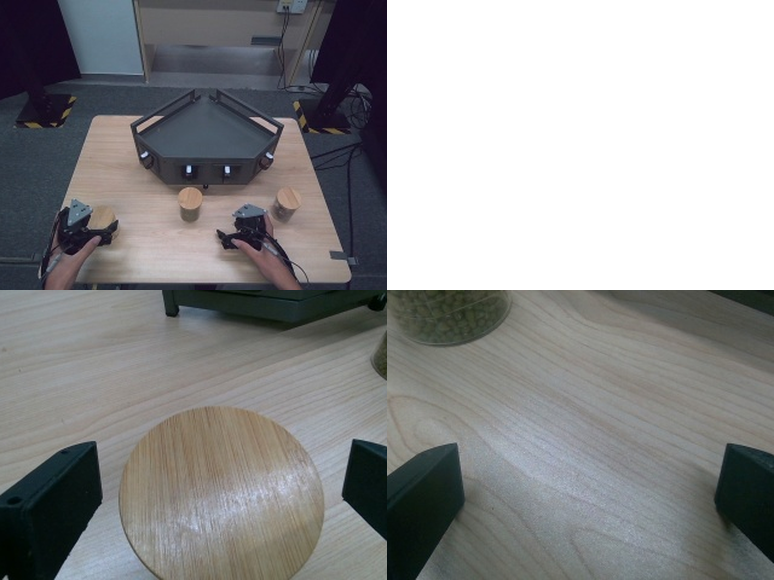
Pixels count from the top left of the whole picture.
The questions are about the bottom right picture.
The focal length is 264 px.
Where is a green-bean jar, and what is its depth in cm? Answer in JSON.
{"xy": [447, 315], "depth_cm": 10.4}
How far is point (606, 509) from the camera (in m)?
0.083
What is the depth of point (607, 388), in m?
0.106
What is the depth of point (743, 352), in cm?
11.4
